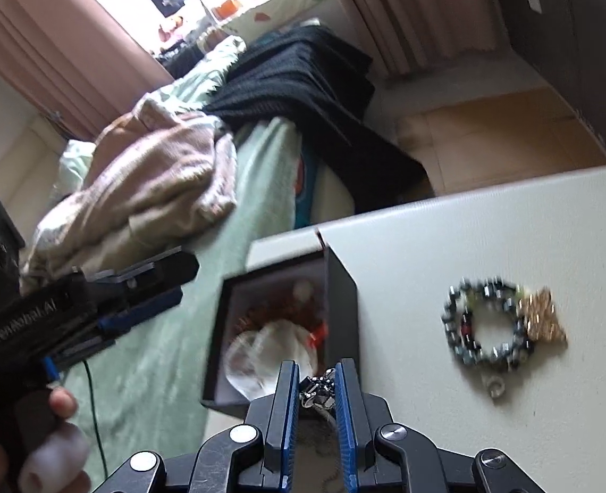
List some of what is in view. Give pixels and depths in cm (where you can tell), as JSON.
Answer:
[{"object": "metal chain", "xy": [319, 395]}, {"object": "gold butterfly charm", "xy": [544, 320], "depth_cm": 17.0}]

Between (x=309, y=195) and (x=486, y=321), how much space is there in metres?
0.501

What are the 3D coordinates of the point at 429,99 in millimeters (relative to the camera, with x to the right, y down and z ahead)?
(499, -608, 1168)

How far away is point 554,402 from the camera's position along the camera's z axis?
0.140 metres

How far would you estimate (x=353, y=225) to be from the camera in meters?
0.321

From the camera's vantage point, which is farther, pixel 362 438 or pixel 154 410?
pixel 154 410

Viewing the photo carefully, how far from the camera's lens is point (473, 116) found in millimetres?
986

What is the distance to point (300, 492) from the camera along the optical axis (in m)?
0.186

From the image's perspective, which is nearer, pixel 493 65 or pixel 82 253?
pixel 82 253

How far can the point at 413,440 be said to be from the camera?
0.216ft

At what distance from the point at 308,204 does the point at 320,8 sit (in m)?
1.163

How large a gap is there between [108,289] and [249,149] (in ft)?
1.593

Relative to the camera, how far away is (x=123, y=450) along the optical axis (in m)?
0.296

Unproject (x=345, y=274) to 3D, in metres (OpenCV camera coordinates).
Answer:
(0.034, 0.022, 0.256)

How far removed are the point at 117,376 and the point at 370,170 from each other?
0.698 m

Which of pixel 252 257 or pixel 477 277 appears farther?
pixel 252 257

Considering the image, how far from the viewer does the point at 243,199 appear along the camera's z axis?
0.481 metres

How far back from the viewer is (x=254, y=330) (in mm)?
256
